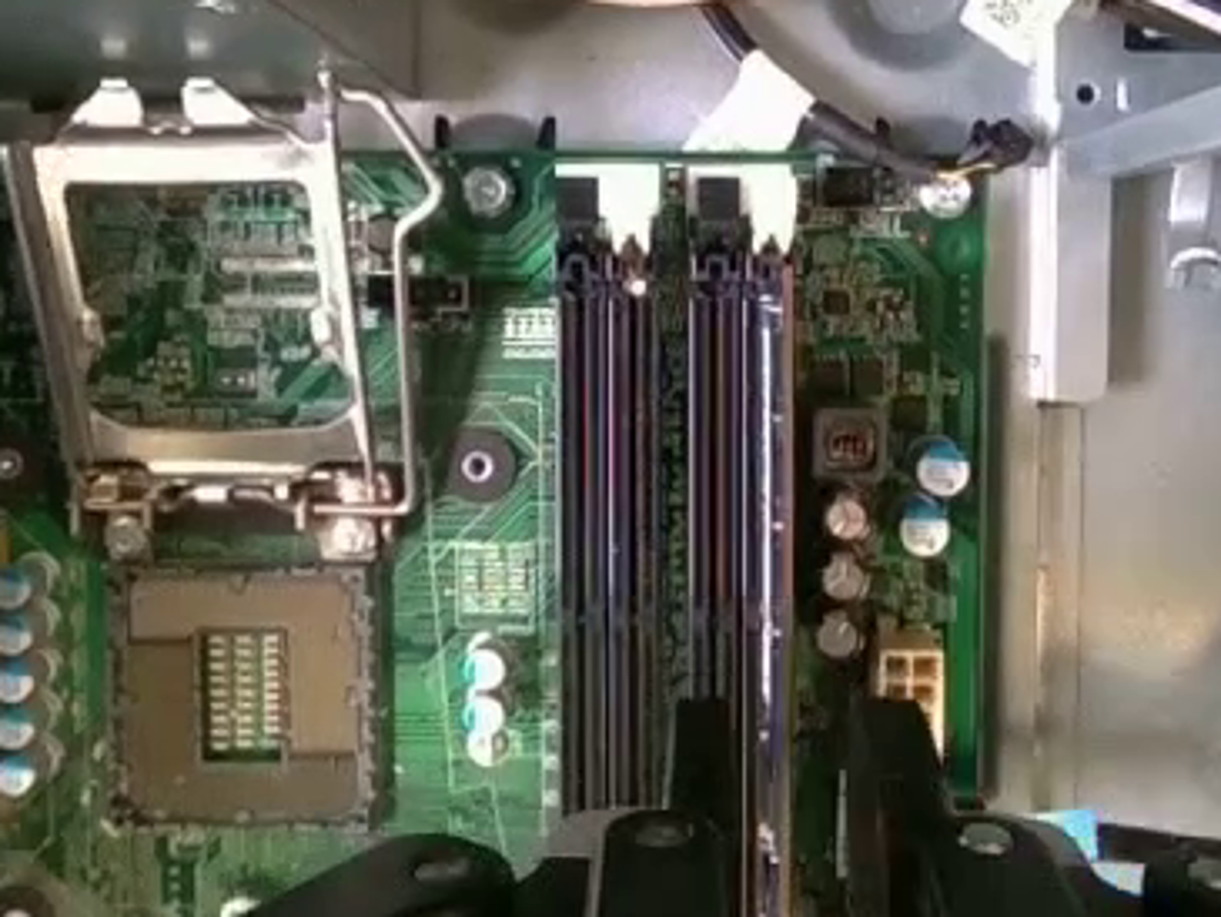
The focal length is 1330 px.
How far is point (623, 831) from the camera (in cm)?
12.2
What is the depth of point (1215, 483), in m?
0.228
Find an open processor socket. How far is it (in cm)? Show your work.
Pixel: (239, 681)
Edge pixels: (122, 696), (369, 696)
Apparent span = 369 − 122 = 247 px
True span ≈ 3.9 cm
Depth = focal length × true span ÷ apparent span = 1330 × 3.9 ÷ 247 = 21.0 cm
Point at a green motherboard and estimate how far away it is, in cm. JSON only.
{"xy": [493, 533], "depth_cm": 21.0}
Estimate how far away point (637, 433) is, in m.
0.203
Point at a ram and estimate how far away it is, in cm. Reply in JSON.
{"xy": [764, 533], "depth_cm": 19.8}
